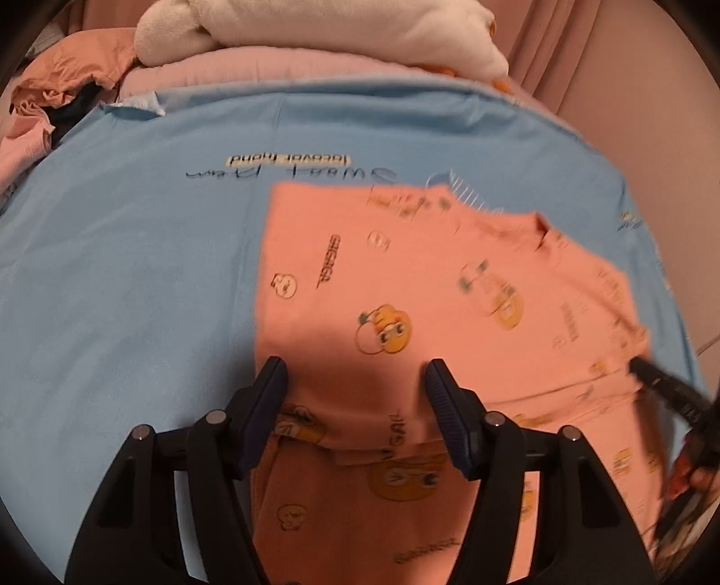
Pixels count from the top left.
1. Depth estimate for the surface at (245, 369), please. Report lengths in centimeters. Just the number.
11.3
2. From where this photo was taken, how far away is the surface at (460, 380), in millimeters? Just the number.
121
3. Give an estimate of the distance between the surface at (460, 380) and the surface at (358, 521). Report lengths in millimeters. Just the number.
79
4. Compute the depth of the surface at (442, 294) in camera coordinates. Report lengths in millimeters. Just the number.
141
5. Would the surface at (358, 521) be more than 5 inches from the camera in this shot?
Nope.
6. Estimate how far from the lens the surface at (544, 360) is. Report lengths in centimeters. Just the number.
13.4
